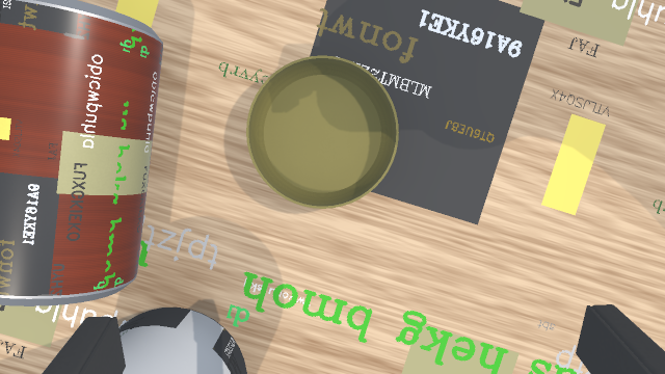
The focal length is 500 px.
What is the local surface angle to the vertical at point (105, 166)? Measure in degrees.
34
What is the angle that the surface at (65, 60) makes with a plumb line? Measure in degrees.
63
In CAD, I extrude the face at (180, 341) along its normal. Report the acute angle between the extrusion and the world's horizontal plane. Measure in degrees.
0
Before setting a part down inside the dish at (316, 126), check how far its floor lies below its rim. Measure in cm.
1.4
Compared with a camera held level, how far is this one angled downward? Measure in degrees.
86
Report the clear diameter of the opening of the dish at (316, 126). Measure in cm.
6.8
